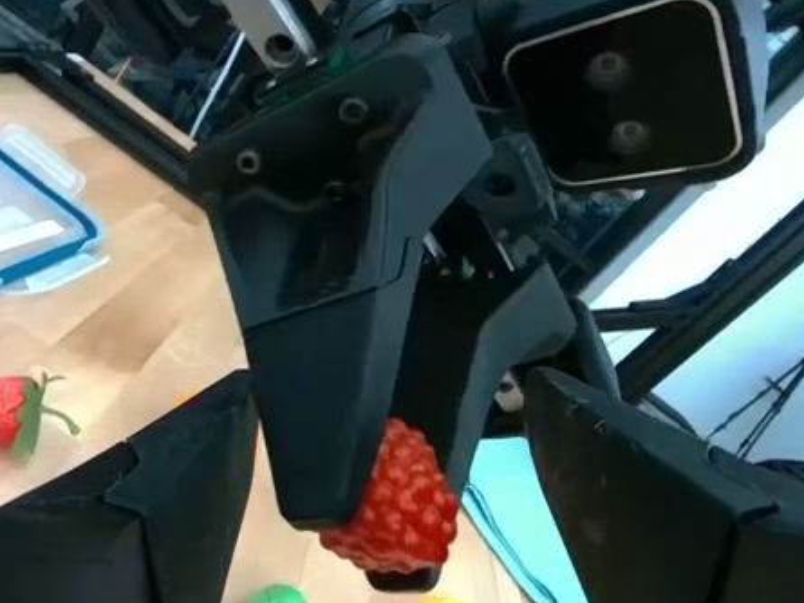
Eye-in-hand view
> Distance between end-effector fingertips and the raspberry?
a) 0.6 inches b) 0.3 inches c) 1.0 inches
c
